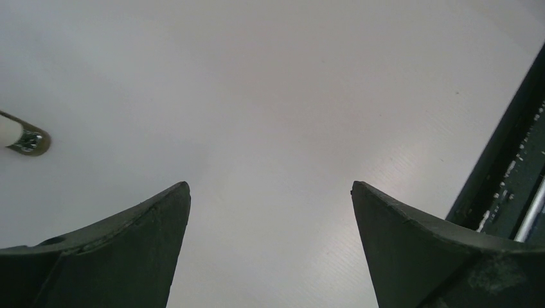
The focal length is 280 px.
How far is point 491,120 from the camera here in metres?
0.361

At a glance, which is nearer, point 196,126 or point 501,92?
point 196,126

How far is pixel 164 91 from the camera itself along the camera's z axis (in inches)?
11.48

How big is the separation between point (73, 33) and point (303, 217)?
30.8 centimetres

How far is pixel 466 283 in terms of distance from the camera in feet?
0.205

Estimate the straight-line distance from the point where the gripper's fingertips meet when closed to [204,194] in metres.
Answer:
0.150

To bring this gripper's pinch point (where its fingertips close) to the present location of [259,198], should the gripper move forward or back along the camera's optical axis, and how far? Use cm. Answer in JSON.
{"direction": "forward", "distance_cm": 14.1}

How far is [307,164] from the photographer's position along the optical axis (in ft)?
1.002

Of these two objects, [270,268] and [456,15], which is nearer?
[270,268]

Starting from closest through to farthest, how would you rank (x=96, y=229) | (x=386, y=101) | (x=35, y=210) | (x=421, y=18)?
(x=96, y=229) → (x=35, y=210) → (x=386, y=101) → (x=421, y=18)

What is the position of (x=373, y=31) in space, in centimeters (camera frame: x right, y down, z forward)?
(12.5, -15.9, 35.1)

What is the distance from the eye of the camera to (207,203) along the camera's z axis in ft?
0.919

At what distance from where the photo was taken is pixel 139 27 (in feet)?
0.980

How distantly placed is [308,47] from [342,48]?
44 millimetres

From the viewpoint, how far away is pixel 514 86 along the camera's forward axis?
37.8 cm

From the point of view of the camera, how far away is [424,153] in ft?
1.098

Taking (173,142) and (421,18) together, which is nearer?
(173,142)

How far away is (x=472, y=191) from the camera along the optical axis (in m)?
0.339

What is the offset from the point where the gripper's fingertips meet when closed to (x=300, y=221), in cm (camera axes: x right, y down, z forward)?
(2.9, 5.2, 14.4)

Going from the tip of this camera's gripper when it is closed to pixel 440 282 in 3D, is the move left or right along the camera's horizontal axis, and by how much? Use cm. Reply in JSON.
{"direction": "right", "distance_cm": 4.5}

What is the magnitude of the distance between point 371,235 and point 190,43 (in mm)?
279

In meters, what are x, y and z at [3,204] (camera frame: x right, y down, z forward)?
(-0.246, 0.043, 0.249)

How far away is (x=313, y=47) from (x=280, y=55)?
44 millimetres

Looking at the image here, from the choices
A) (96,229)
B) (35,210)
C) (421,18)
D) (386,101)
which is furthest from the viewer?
(421,18)

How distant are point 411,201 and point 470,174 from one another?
9.2 centimetres

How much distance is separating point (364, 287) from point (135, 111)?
0.993 feet

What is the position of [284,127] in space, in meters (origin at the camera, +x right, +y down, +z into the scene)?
(0.011, -0.032, 0.308)
